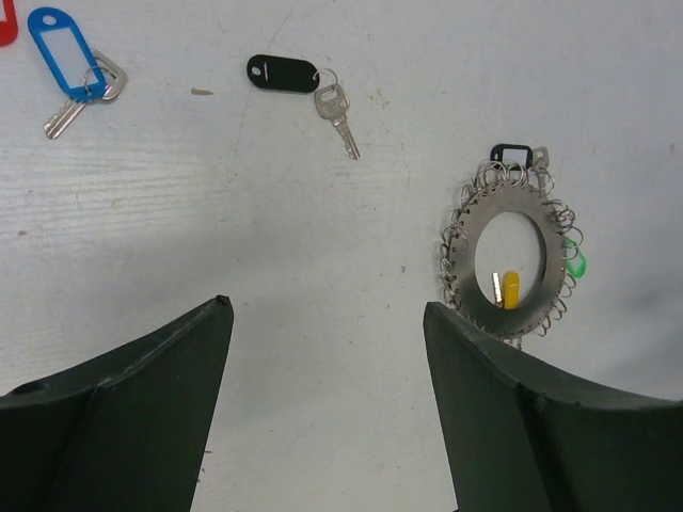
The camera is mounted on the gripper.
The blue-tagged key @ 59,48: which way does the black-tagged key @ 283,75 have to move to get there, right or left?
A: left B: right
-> A: left
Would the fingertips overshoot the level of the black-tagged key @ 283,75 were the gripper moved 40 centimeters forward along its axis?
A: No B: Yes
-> B: Yes
